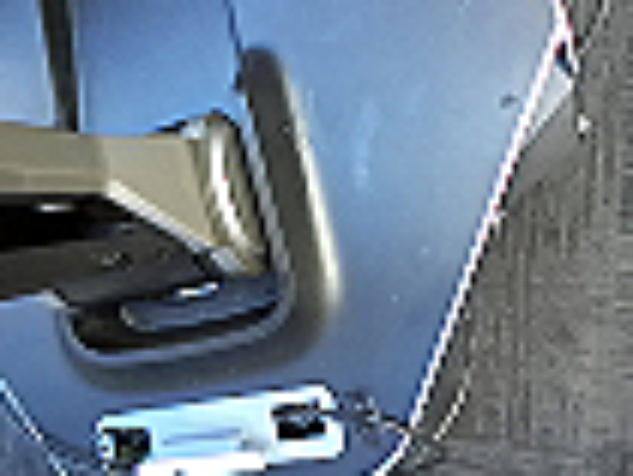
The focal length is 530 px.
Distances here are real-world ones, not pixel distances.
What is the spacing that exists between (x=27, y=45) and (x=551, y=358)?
67.1cm

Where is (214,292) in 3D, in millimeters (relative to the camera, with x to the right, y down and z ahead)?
(-93, 49, 467)

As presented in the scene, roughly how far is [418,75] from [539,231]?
1.070 ft

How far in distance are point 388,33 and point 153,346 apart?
31.0 centimetres

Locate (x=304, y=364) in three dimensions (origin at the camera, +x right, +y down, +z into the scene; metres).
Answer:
(-0.010, 0.099, 0.409)

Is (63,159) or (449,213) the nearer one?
(63,159)

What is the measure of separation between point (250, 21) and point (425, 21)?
0.455 feet

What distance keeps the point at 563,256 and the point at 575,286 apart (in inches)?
1.47

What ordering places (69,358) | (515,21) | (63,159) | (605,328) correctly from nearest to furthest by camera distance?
(63,159)
(515,21)
(69,358)
(605,328)

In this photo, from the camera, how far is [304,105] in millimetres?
417

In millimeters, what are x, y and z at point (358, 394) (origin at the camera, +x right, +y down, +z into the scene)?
(31, 119, 400)

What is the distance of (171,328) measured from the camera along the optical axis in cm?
47.5

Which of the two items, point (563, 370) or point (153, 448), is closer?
point (153, 448)

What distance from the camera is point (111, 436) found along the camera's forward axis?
0.449 metres

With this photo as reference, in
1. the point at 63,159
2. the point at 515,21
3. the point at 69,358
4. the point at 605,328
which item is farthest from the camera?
the point at 605,328

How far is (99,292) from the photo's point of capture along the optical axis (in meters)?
0.390

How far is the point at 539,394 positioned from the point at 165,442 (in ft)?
1.495

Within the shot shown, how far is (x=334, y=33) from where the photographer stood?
0.415 meters

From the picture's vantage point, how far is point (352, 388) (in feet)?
1.317

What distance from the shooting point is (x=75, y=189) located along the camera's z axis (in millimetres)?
253

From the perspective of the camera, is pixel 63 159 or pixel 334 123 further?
pixel 334 123

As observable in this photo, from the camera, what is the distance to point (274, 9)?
16.84 inches

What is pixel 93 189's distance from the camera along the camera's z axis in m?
0.266
